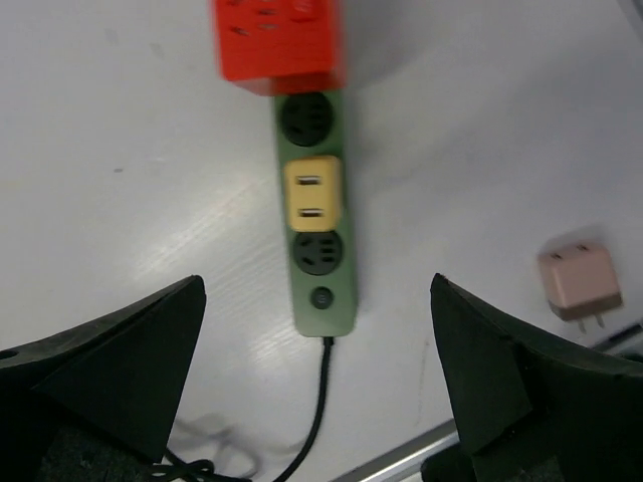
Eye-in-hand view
If you crop this photo a little at a time from the bottom edge, which of the yellow plug located at (313,178) or the red plug located at (279,45) gets cut off first? Return JSON. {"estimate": "the yellow plug"}
When a scanner sweeps this picture from top to bottom, does it reach the yellow plug located at (313,178) later than the red plug located at (279,45)? Return JSON. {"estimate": "yes"}
